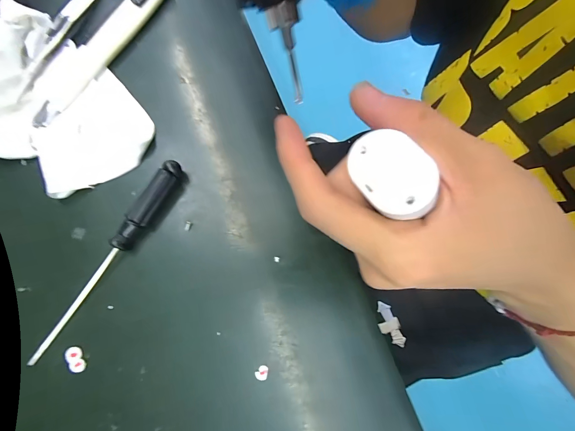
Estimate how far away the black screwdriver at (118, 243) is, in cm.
16.5
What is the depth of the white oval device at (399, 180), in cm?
10.6
